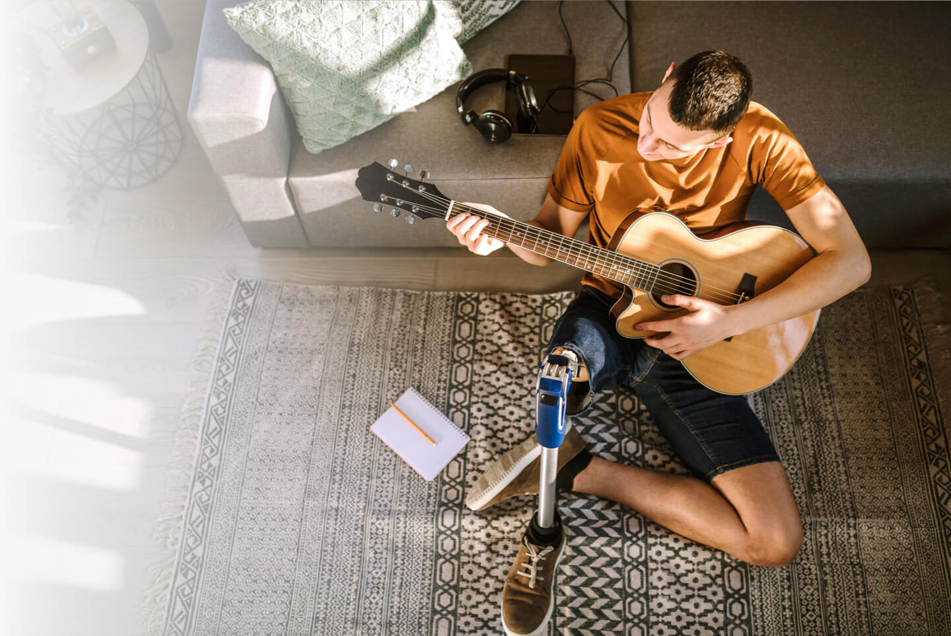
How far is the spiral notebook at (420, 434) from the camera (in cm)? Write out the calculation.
Edges: (392, 404), (453, 459)
Real span parallel to the image plane ≈ 23.0 cm
Span in pixels = √((453 - 392)² + (459 - 404)²) = 82 px
Focal length ≈ 650 px
Depth = focal length × real span / span in pixels = 650 × 23.0 / 82 = 182.3 cm
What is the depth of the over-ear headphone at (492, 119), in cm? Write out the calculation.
Edges: (456, 105), (537, 105)
Real span parallel to the image plane ≈ 21.6 cm
Span in pixels = 537 - 456 = 81 px
Depth = focal length × real span / span in pixels = 650 × 21.6 / 81 = 173.3 cm
